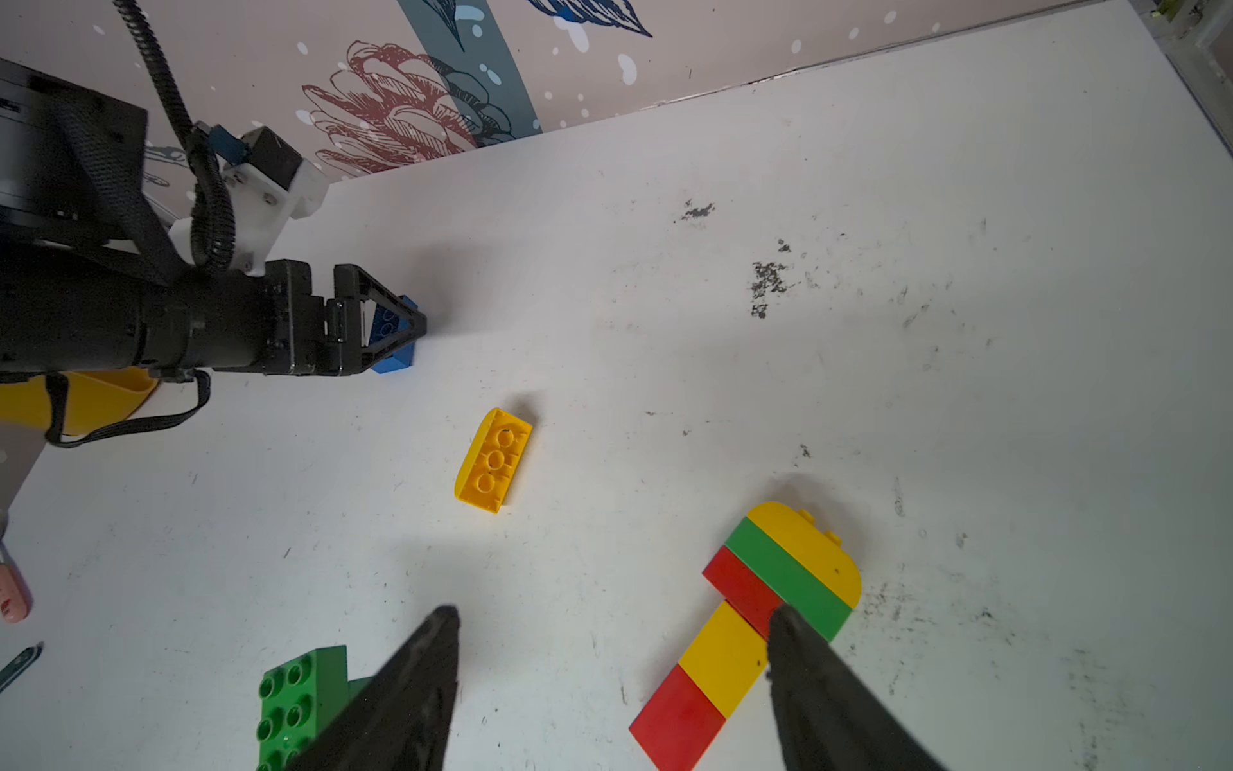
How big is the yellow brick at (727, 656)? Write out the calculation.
Physical span ≈ 3.8 cm
Edge pixels: (702, 690), (751, 626)
Span in the image = √((751 - 702)² + (690 - 626)²) = 81 px
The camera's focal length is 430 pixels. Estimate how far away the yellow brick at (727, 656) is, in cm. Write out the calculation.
Depth = focal length × physical span / span in the image = 430 × 3.8 / 81 = 20.2 cm
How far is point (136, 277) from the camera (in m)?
0.23
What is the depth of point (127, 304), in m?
0.22
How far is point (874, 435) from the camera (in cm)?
26.8
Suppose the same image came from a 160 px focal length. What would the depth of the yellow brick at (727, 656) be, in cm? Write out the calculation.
Depth = focal length × physical span / span in the image = 160 × 3.8 / 81 = 7.5 cm
